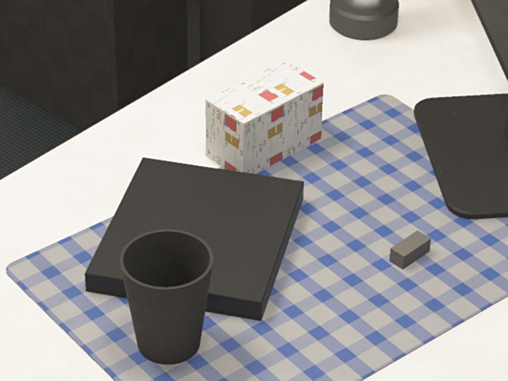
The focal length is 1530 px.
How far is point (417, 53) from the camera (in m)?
1.873
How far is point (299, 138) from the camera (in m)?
1.693
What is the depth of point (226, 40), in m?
3.066
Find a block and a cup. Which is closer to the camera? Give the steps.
Block: pixel (409, 249), depth ≈ 154.2 cm
Cup: pixel (167, 309), depth ≈ 137.5 cm
Compare the depths: 137.5 < 154.2
Closer to the camera: cup
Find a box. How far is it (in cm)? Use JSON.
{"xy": [214, 213], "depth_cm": 157.1}
